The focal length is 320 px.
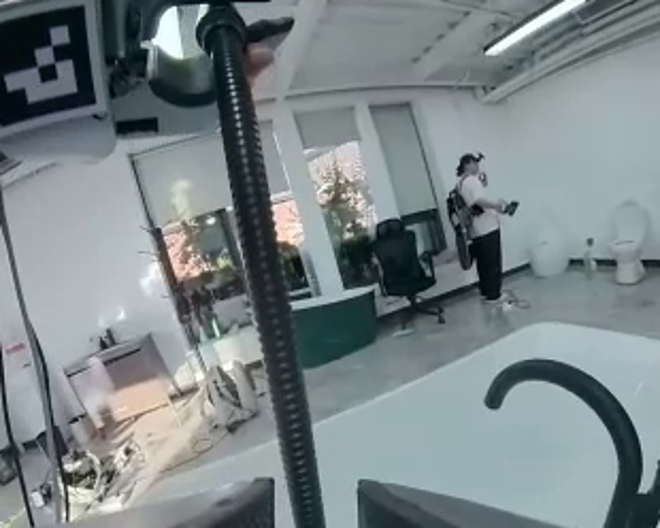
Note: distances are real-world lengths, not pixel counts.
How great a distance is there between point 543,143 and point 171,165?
4.679 meters

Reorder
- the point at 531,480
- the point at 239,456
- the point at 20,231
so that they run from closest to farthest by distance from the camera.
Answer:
the point at 239,456, the point at 531,480, the point at 20,231

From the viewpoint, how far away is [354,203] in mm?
3962

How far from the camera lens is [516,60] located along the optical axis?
3.878 metres

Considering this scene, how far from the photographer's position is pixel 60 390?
2.549 metres

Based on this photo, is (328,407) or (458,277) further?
(458,277)

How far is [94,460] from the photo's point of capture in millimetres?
1723

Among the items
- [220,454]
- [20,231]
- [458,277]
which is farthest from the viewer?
[458,277]

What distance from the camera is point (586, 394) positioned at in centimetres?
24.6

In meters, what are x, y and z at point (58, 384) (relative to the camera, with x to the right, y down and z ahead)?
(-2.867, 1.149, 2.561)

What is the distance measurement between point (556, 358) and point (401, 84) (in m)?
3.859

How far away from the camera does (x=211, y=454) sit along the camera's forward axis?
5.877 ft

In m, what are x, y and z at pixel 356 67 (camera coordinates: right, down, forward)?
(0.322, -2.278, 3.564)

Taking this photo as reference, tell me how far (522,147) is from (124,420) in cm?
594.5

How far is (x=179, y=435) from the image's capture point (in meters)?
2.130

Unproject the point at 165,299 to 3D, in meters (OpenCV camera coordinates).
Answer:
(-1.698, 0.319, 3.061)

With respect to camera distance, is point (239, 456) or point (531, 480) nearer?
point (239, 456)

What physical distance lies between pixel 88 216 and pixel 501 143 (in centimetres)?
538.8

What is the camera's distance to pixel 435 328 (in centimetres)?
314.8

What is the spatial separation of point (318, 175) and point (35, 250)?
322.6 centimetres

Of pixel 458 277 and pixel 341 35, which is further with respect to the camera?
pixel 458 277

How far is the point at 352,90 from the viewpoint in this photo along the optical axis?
12.714 ft

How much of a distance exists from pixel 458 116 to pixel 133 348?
4893mm
